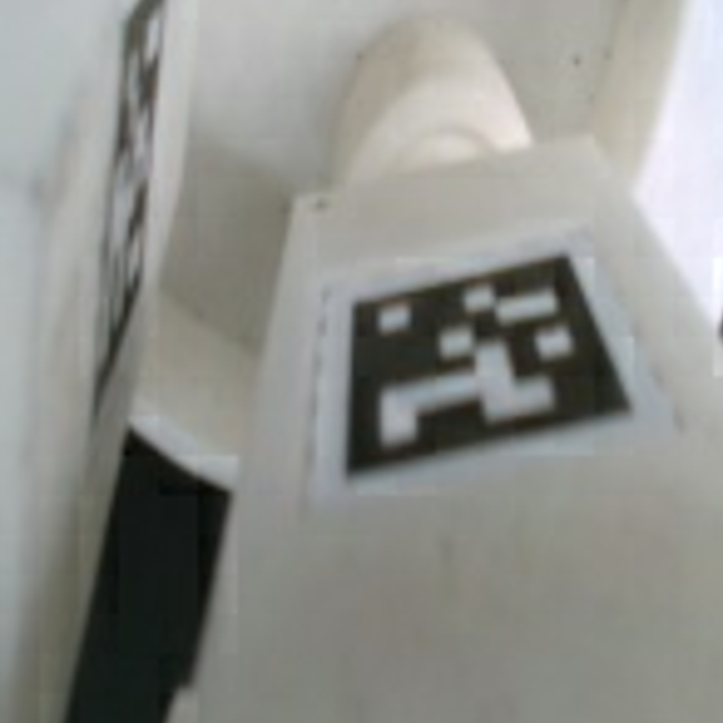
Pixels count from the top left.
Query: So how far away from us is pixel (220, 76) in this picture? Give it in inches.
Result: 5
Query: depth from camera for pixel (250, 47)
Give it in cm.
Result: 13
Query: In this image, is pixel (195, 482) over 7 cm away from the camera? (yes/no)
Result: yes
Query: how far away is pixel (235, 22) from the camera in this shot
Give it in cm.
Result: 13
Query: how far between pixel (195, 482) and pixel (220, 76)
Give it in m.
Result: 0.04
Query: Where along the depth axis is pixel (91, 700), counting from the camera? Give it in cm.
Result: 16
